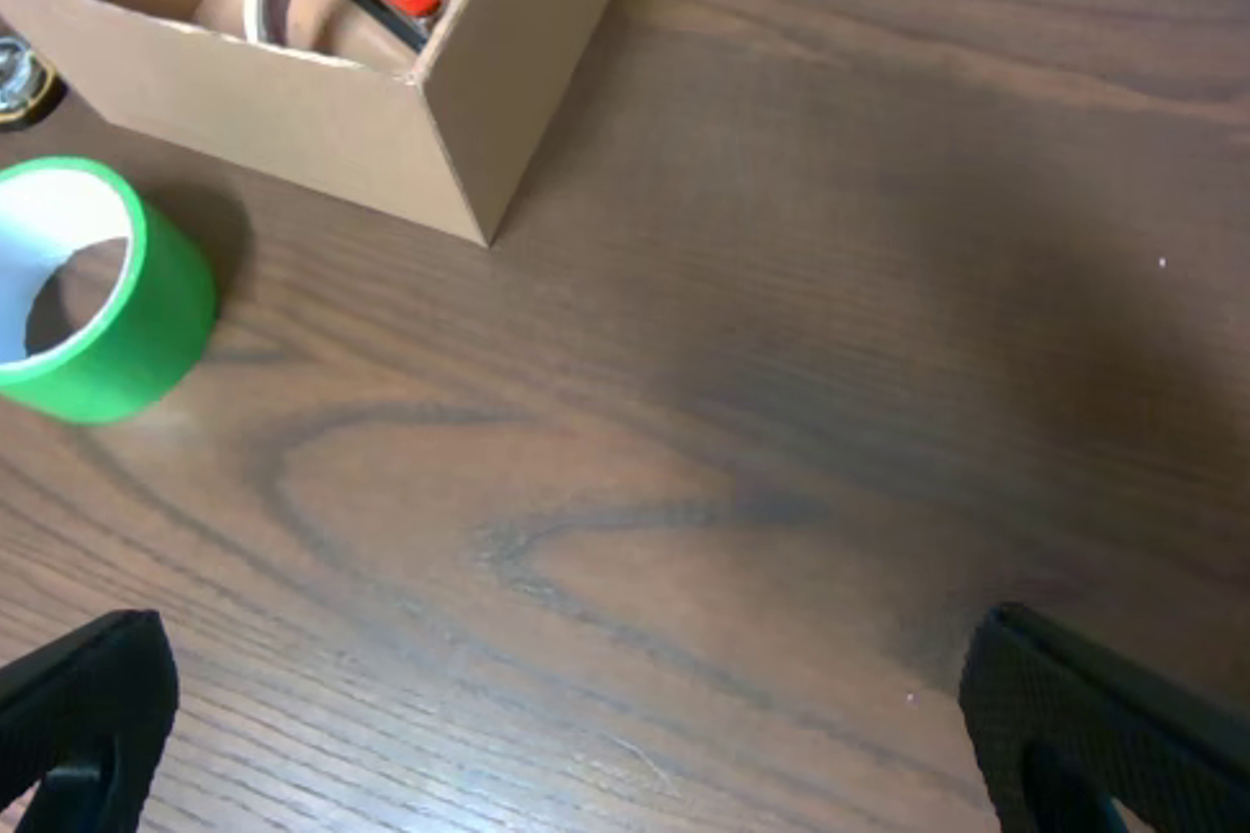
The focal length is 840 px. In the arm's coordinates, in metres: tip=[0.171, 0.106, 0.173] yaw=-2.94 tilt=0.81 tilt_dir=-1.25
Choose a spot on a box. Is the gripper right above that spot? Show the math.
Box: pixel (402, 140)
Going straight down, the gripper lands at: (636, 689)
Error right in the image ≈ -0.068 m
Error up in the image ≈ 0.162 m
Image right, in the arm's axes = (cos(yaw), sin(yaw)) = (cos(-2.94), sin(-2.94)) = (-0.980, -0.200)
Image up, in the arm's axes = (-sin(yaw), cos(yaw)) = (0.200, -0.980)
Move = error right × image right + error up × image up = -0.068 × (-0.980, -0.200) + 0.162 × (0.200, -0.980) = (0.099, -0.145) m
Goal = tip + move = (0.171, 0.106) + (0.099, -0.145) = (0.270, -0.039) m
Distance to move = √(0.099² + (-0.145)²) = 0.176 m
Lined up (within 0.02 m)? 0.176 ≥ 0.02, so no
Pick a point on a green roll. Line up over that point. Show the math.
Green roll: pixel (52, 206)
Going straight down, the gripper lands at: (636, 689)
Error right in the image ≈ -0.219 m
Error up in the image ≈ 0.170 m
Image right, in the arm's axes = (cos(yaw), sin(yaw)) = (cos(-2.94), sin(-2.94)) = (-0.980, -0.200)
Image up, in the arm's axes = (-sin(yaw), cos(yaw)) = (0.200, -0.980)
Move = error right × image right + error up × image up = -0.219 × (-0.980, -0.200) + 0.170 × (0.200, -0.980) = (0.249, -0.123) m
Goal = tip + move = (0.171, 0.106) + (0.249, -0.123) = (0.420, -0.017) m
Distance to move = √(0.249² + (-0.123)²) = 0.278 m
Lined up before the move (within 0.02 m)? 0.278 ≥ 0.02, so no
